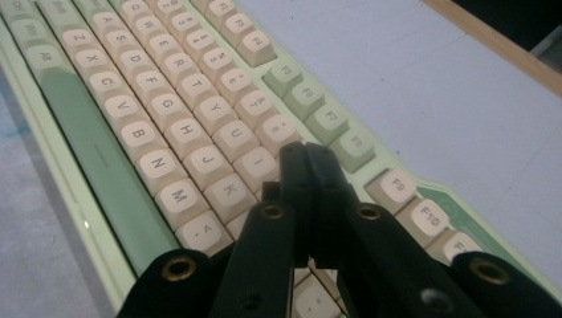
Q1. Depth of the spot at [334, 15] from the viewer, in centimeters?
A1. 27.7

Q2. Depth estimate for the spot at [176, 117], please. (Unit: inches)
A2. 5.6

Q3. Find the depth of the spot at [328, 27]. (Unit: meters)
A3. 0.264

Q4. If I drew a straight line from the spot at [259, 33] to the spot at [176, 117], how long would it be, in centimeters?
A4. 7.4

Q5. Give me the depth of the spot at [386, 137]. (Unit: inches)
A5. 8.0

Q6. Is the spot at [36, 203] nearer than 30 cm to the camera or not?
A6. Yes.

